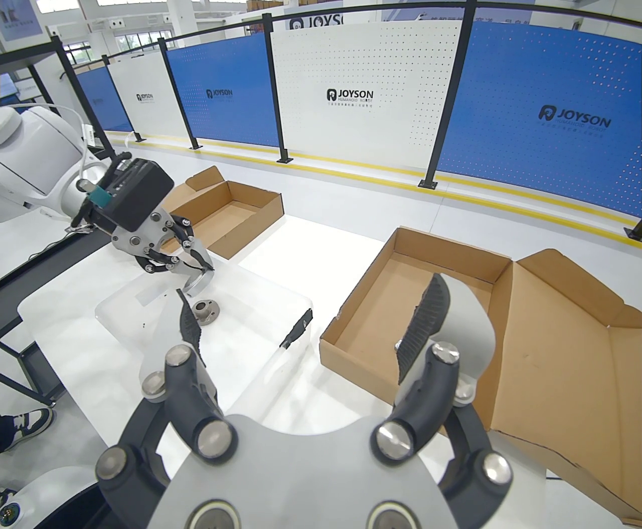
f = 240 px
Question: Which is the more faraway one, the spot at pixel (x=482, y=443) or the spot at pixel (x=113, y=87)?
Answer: The spot at pixel (x=113, y=87)

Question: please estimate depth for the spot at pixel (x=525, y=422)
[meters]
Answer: About 0.25 meters

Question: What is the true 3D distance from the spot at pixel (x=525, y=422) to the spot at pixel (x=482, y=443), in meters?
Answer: About 0.28 meters

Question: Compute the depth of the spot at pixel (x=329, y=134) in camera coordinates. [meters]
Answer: About 2.05 meters

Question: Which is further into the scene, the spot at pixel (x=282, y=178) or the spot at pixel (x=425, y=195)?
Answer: The spot at pixel (x=282, y=178)

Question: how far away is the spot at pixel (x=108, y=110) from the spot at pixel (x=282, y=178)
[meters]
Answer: About 3.28 meters

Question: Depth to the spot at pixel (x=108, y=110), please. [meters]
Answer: About 3.31 meters

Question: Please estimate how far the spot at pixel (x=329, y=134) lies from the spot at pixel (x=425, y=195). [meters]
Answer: About 0.97 meters

